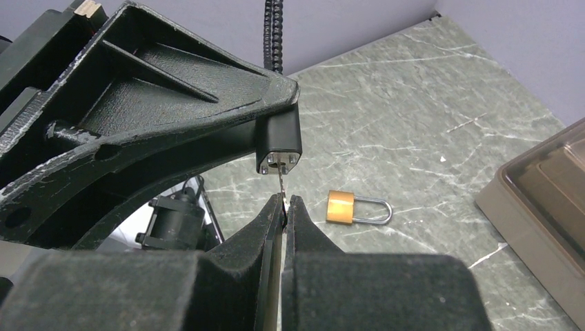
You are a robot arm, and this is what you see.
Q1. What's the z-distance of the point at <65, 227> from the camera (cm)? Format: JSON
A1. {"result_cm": 13.2}

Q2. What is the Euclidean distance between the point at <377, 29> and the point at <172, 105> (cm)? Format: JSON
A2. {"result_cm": 72.4}

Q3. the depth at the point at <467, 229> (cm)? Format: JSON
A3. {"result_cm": 51.7}

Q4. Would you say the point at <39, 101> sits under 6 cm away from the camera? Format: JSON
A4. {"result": false}

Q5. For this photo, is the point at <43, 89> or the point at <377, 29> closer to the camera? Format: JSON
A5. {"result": "point at <43, 89>"}

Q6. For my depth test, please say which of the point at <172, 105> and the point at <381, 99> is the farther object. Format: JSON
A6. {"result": "point at <381, 99>"}

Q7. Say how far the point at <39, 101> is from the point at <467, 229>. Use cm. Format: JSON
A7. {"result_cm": 58.2}

